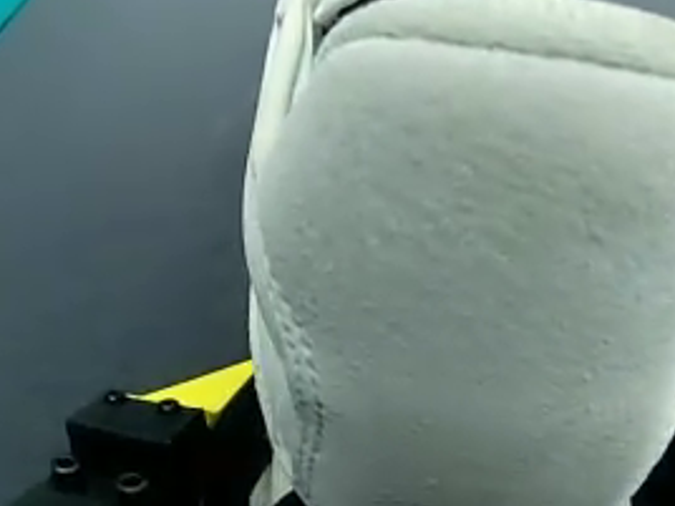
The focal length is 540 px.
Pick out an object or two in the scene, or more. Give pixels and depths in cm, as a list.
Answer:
- white sneaker (494, 232): 5.2 cm

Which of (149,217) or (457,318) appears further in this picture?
(149,217)

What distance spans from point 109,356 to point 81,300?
0.027m

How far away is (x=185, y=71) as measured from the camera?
27.3 cm

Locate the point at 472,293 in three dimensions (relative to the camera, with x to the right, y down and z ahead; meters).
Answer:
(0.014, 0.004, 0.055)

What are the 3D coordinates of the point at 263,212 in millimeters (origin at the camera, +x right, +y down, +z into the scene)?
(-9, -5, 62)

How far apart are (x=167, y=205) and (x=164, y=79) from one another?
0.105 meters

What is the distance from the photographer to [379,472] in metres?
0.065

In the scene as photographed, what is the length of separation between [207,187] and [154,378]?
85mm

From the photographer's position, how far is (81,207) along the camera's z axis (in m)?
0.203

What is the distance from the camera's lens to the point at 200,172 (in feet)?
0.699

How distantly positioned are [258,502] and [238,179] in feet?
0.465

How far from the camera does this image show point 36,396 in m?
0.145

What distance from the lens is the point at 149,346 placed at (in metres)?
0.158

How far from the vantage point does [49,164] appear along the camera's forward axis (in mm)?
224

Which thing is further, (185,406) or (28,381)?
(28,381)

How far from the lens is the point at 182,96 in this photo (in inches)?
10.06

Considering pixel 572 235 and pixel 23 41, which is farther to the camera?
pixel 23 41
